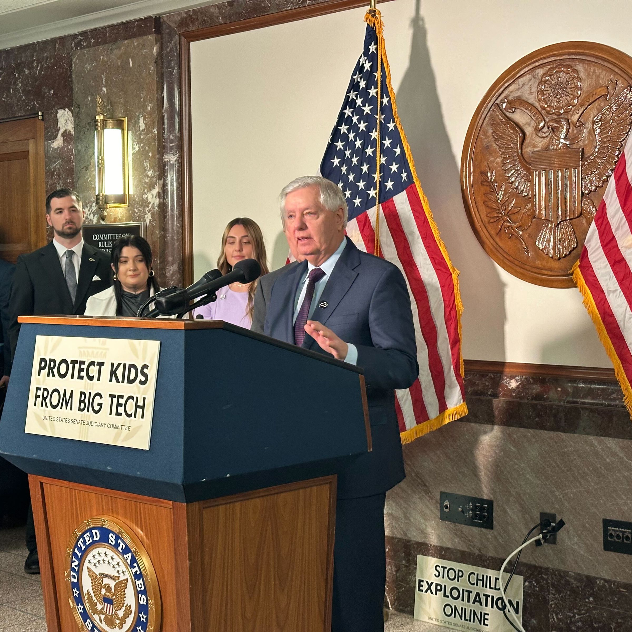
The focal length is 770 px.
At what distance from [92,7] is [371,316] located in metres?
3.19

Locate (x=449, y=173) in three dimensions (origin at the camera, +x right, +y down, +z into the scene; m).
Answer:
(0.60, -0.64, 3.43)

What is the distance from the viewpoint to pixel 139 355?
1329 millimetres

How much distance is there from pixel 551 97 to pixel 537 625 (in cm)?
218

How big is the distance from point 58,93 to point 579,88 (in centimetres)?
314

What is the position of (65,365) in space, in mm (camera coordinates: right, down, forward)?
(-471, 94, 1438)

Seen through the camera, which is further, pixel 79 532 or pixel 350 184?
pixel 350 184

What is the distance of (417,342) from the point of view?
3281mm

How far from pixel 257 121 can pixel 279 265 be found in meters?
0.77

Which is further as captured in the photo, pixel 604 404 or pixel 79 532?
pixel 604 404

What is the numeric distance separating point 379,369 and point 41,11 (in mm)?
3590

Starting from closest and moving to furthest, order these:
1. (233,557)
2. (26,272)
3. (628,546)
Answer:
(233,557) < (628,546) < (26,272)

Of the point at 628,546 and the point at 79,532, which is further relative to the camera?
the point at 628,546

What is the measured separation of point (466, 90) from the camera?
336 cm

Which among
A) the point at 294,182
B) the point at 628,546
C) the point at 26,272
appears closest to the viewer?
the point at 294,182

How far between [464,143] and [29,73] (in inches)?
117

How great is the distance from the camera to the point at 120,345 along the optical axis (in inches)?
53.4

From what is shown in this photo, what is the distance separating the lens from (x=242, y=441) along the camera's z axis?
134 cm

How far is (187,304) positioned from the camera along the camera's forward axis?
1498 millimetres

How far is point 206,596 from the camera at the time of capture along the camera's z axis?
1.34 metres

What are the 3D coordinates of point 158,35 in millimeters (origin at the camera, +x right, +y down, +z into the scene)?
(-882, -1573, 4297)

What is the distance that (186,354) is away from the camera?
1279 millimetres

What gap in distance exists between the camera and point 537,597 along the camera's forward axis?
3.15 meters
